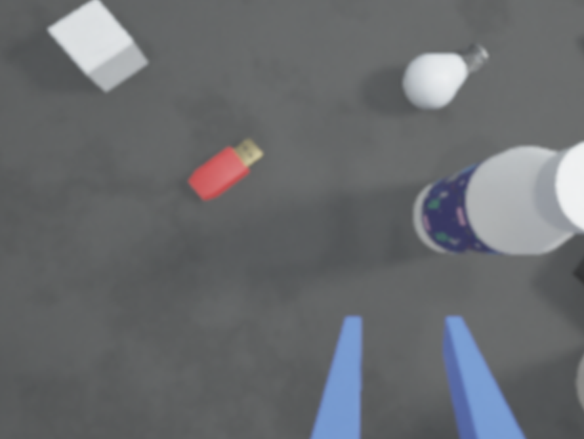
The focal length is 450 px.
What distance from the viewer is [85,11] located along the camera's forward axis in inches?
9.63

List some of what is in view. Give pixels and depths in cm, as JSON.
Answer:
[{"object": "bulb", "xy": [442, 76], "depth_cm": 24.2}, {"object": "USB stick", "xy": [225, 169], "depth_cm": 26.1}, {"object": "block", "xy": [99, 45], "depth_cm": 24.4}, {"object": "bottle", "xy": [528, 200], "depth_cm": 15.1}]

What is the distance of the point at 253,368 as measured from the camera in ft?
0.857

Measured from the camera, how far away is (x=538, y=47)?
0.277 m

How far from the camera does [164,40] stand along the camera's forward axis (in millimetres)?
273

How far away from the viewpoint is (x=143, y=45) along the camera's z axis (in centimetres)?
27.2

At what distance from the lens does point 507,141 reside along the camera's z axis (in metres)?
0.273

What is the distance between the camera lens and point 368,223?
26.8 cm

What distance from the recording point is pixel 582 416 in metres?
0.262
